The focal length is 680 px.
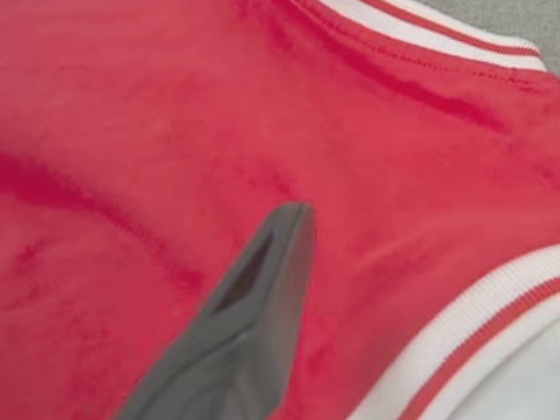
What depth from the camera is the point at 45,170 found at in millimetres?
209

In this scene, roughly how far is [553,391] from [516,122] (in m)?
0.080

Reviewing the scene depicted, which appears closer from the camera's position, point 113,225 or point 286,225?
point 286,225

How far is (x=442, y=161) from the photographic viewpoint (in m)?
0.176

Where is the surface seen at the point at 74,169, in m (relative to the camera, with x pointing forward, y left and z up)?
(0.202, 0.054, 0.011)

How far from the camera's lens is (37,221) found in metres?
0.207

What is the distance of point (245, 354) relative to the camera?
86 mm

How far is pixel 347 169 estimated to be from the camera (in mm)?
183

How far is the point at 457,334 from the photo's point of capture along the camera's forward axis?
0.439ft

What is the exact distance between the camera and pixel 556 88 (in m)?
0.177

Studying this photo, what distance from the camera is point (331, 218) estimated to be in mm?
172

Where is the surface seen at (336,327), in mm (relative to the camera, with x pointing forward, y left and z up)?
(157, -13, -27)

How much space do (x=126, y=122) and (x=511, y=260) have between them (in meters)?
0.122

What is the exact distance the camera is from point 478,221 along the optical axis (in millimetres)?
158

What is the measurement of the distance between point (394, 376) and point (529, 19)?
14.6 cm

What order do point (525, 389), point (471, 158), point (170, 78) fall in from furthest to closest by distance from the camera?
1. point (170, 78)
2. point (471, 158)
3. point (525, 389)

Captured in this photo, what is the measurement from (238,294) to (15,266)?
0.389ft

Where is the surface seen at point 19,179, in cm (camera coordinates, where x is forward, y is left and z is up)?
(21.5, 7.1, 0.9)

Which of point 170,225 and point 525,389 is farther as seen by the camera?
point 170,225

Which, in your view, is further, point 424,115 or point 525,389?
point 424,115

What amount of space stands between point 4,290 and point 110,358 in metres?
0.041

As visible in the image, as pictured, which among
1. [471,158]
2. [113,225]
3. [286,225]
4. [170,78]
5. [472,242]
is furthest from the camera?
[170,78]
